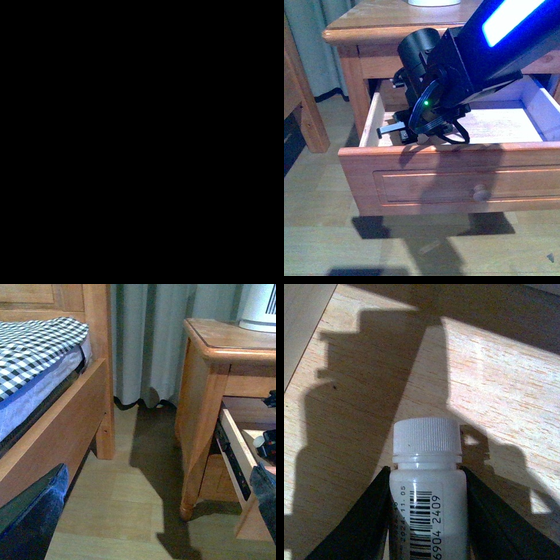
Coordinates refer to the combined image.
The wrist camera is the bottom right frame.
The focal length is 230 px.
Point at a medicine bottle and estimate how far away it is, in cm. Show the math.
Location: (428, 508)
Endpoints: (390, 488), (466, 488)
Span in the image = 466 − 390 = 76 px
Actual span ≈ 2.8 cm
Distance from the camera = focal length × actual span ÷ span in the image = 230 × 2.8 ÷ 76 = 8.5 cm
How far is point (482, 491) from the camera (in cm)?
8.1
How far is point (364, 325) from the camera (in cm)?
12.9
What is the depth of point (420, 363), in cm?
12.4
